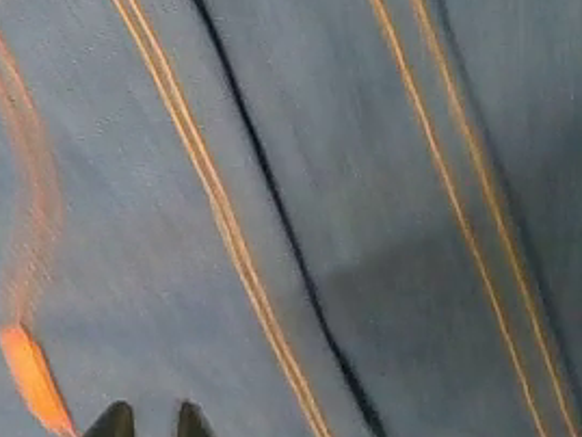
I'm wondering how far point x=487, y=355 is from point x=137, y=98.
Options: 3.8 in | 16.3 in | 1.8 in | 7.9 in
3.8 in
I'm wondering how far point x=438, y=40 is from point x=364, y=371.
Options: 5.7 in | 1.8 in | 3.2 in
3.2 in
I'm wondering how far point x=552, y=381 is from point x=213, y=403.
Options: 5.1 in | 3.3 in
3.3 in
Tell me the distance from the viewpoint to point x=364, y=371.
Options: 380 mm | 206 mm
206 mm
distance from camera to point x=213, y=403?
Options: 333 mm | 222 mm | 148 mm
222 mm
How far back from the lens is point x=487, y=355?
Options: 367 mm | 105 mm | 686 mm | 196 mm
196 mm
